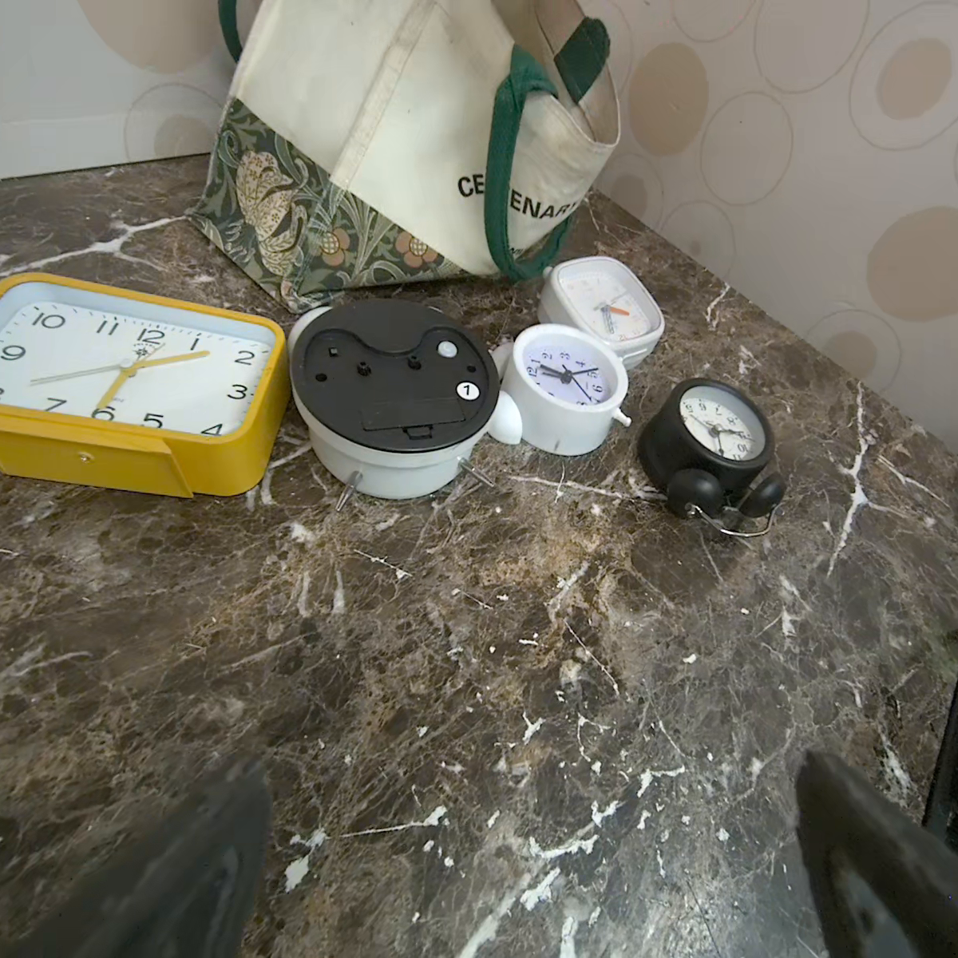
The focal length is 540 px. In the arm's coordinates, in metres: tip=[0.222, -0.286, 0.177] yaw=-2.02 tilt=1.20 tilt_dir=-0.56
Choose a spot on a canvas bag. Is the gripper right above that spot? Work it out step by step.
Canvas bag: pixel (421, 131)
Where the gripper would land: (427, 890)
Gap right in the picture ~ -0.065 m
Gap up in the picture ~ 0.364 m
Picture right, in the arm's axes = (cos(yaw), sin(yaw)) = (cos(-2.02), sin(-2.02)) = (-0.434, -0.901)
Picture up, in the arm's axes = (-sin(yaw), cos(yaw)) = (0.901, -0.434)
Move = gap right * picture right + gap up * picture up = -0.065 * (-0.434, -0.901) + 0.364 * (0.901, -0.434) = (0.356, -0.099) m
Target = tip + move = (0.222, -0.286) + (0.356, -0.099) = (0.578, -0.385) m
Length of the move = sqrt(0.356**2 + (-0.099)**2) = 0.370 m
Lined up (within 0.02 m)? 0.370 >= 0.02, so no
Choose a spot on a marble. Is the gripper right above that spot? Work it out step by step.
Marble: pixel (528, 683)
Where the gripper would land: (427, 890)
Gap right in the picture ~ 0.042 m
Gap up in the picture ~ 0.083 m
Picture right, in the arm's axes = (cos(yaw), sin(yaw)) = (cos(-2.02), sin(-2.02)) = (-0.434, -0.901)
Picture up, in the arm's axes = (-sin(yaw), cos(yaw)) = (0.901, -0.434)
Move = gap right * picture right + gap up * picture up = 0.042 * (-0.434, -0.901) + 0.083 * (0.901, -0.434) = (0.057, -0.074) m
Target = tip + move = (0.222, -0.286) + (0.057, -0.074) = (0.279, -0.360) m
Length of the move = sqrt(0.057**2 + (-0.074)**2) = 0.093 m
Lined up (within 0.02 m)? 0.093 >= 0.02, so no
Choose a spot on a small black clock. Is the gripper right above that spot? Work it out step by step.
Small black clock: pixel (703, 444)
Where the gripper would land: (427, 890)
Gap right in the picture ~ 0.151 m
Gap up in the picture ~ 0.228 m
Picture right, in the arm's axes = (cos(yaw), sin(yaw)) = (cos(-2.02), sin(-2.02)) = (-0.434, -0.901)
Picture up, in the arm's axes = (-sin(yaw), cos(yaw)) = (0.901, -0.434)
Move = gap right * picture right + gap up * picture up = 0.151 * (-0.434, -0.901) + 0.228 * (0.901, -0.434) = (0.140, -0.235) m
Target = tip + move = (0.222, -0.286) + (0.140, -0.235) = (0.362, -0.521) m
Length of the move = sqrt(0.140**2 + (-0.235)**2) = 0.274 m
Lined up (within 0.02 m)? 0.274 >= 0.02, so no
